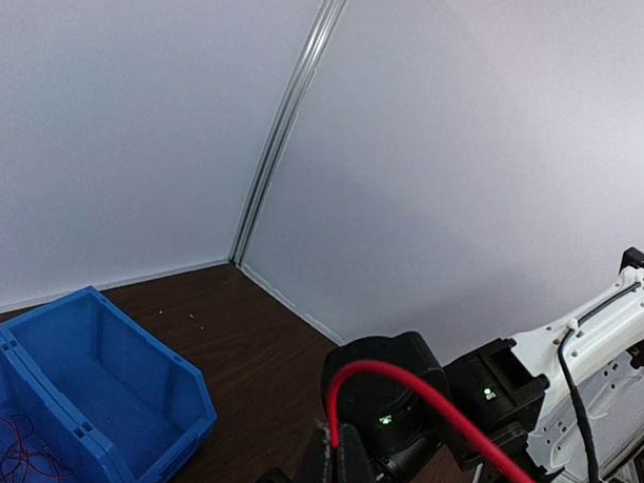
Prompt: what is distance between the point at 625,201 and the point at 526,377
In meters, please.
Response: The distance of the point at 625,201 from the point at 526,377 is about 0.477 meters.

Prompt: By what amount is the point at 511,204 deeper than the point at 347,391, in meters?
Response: Relative to the camera, the point at 511,204 is deeper than the point at 347,391 by 0.380 meters.

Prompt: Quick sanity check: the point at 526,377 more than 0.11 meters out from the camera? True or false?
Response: True.

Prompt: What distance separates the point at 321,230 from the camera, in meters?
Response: The depth at the point at 321,230 is 0.783 meters.

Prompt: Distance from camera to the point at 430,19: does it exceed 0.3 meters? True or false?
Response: True.

